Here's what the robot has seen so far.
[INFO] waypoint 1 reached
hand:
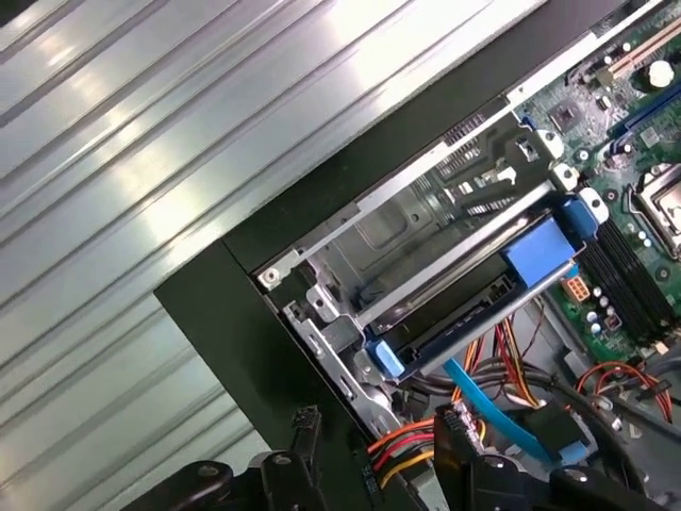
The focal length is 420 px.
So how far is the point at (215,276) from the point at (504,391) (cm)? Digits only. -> 24.8
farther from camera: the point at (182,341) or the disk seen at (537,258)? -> point at (182,341)
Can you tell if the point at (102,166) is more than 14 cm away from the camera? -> yes
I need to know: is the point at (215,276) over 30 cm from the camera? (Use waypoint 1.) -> no
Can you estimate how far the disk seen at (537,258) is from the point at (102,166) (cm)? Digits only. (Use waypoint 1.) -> 32.3
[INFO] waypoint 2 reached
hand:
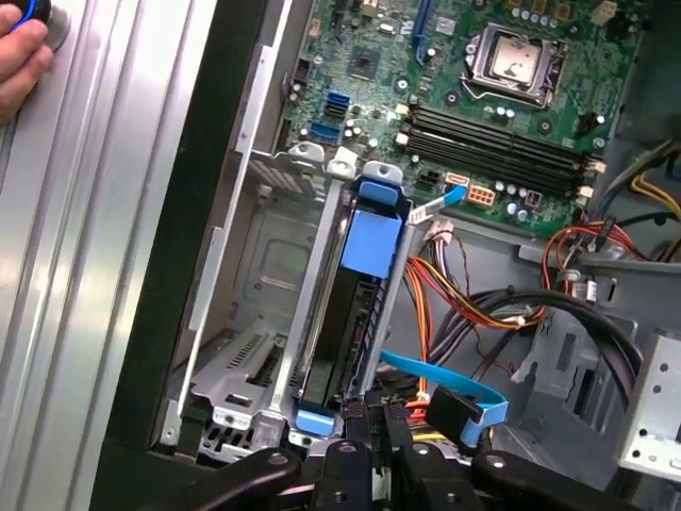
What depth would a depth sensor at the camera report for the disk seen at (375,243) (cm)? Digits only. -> 18.6
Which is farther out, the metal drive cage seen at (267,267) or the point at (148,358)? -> metal drive cage seen at (267,267)
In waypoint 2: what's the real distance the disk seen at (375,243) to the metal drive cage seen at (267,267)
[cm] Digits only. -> 17.4
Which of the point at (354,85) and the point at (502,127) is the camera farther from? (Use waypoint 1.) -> point at (354,85)
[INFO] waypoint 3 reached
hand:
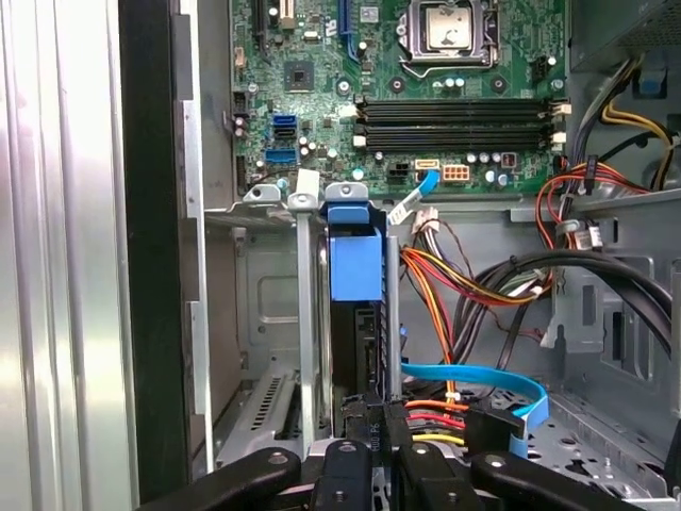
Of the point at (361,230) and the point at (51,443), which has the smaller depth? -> point at (361,230)
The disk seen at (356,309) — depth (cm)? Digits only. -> 17.9
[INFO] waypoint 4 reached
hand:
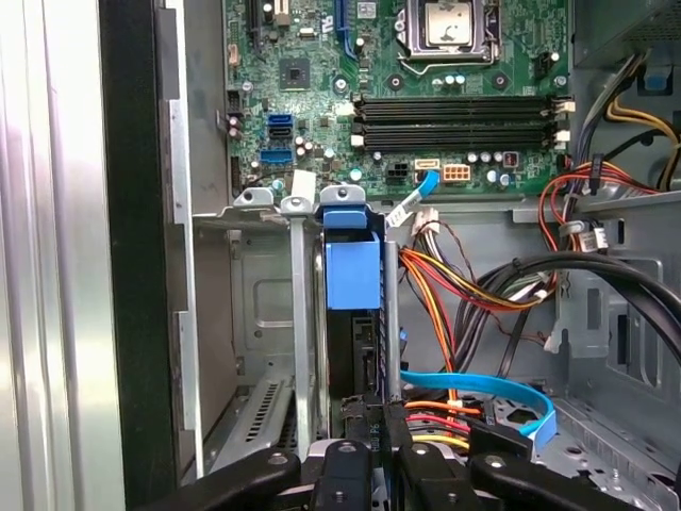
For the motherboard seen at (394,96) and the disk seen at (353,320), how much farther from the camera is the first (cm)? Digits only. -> 13.2
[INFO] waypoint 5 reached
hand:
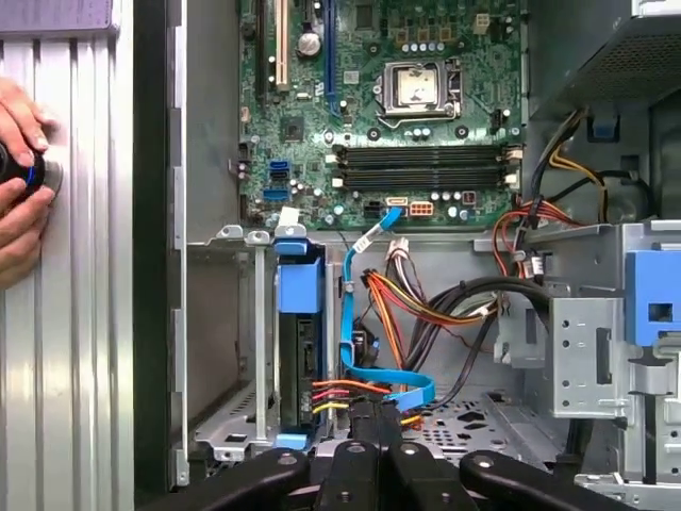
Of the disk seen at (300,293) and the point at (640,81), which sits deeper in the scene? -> point at (640,81)
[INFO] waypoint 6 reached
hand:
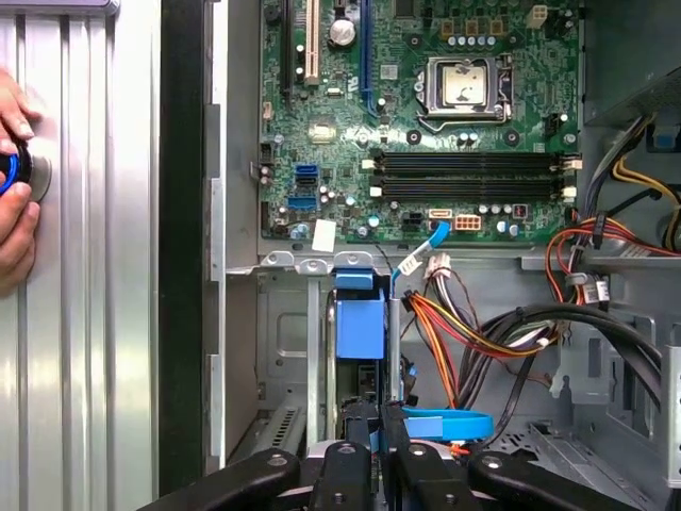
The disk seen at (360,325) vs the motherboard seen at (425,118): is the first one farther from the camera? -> no
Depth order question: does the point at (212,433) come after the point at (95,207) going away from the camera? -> no
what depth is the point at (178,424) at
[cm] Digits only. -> 17.8
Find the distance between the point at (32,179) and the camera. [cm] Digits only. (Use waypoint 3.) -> 32.7
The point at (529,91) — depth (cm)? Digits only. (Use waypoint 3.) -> 31.2
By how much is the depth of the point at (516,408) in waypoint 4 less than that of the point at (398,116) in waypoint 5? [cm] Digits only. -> 7.1
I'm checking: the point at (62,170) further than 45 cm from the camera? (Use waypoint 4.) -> no
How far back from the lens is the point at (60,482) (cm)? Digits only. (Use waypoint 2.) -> 35.1
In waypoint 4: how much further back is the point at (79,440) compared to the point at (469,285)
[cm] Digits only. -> 8.1
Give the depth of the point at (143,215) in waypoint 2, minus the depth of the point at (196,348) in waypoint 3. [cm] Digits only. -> 17.9
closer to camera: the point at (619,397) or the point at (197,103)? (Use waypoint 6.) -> point at (197,103)
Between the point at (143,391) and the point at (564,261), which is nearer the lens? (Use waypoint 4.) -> point at (143,391)
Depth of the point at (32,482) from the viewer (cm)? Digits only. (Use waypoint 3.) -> 33.5
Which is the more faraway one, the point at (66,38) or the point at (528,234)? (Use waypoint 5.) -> point at (66,38)
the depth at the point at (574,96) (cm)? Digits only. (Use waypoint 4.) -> 28.9
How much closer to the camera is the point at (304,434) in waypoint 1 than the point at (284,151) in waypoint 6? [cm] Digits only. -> 20.5
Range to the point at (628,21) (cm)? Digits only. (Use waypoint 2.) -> 32.1
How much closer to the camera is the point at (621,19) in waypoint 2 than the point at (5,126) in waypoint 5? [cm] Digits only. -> 5.1
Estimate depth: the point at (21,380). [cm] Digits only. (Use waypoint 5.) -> 41.6
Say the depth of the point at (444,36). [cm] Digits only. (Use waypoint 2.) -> 32.2
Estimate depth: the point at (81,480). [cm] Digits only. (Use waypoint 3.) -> 33.6
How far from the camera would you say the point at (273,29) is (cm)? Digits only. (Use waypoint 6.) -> 33.5
